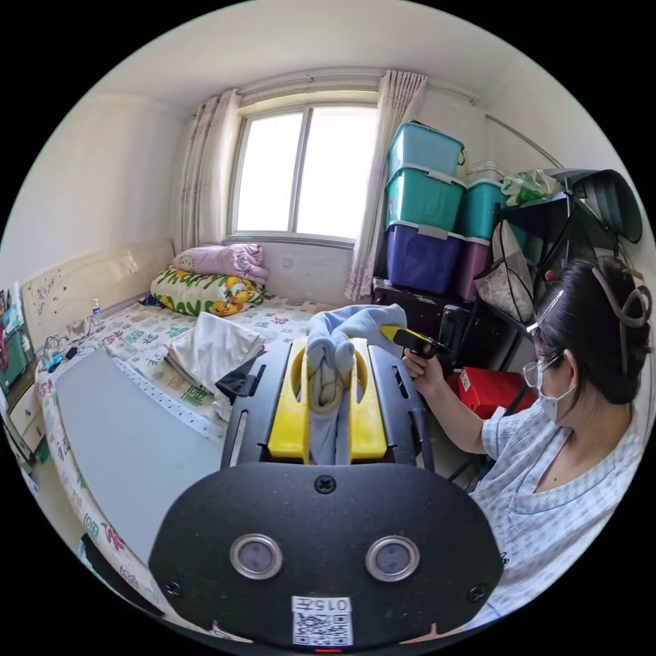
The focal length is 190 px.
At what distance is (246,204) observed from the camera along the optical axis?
1650 mm

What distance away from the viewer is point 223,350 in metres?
0.701

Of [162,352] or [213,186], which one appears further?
[213,186]

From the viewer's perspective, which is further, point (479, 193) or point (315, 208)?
point (315, 208)

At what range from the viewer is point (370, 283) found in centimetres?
131.0

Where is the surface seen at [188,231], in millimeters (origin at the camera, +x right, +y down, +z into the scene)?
(-1481, -1069, 1482)

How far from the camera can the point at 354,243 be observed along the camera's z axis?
1517 millimetres

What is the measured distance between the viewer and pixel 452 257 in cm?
83.9

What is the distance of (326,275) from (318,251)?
22.2 cm

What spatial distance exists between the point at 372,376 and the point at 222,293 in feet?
4.505

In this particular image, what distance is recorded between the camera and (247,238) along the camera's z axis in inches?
64.91

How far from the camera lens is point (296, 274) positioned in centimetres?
165.6

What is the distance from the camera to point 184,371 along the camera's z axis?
650 mm

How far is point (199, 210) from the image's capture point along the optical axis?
4.613 feet

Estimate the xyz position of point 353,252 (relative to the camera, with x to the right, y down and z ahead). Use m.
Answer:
(0.175, -0.639, 1.409)

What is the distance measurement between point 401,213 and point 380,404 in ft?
3.447

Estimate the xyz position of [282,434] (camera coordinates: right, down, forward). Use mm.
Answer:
(-18, 38, 66)

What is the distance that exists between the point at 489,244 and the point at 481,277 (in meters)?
0.211

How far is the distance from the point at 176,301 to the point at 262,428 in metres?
1.661

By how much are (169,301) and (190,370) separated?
3.414 feet

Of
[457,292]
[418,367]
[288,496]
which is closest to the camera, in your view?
[288,496]

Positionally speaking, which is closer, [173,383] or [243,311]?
[173,383]

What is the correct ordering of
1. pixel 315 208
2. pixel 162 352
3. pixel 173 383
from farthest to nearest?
1. pixel 315 208
2. pixel 162 352
3. pixel 173 383
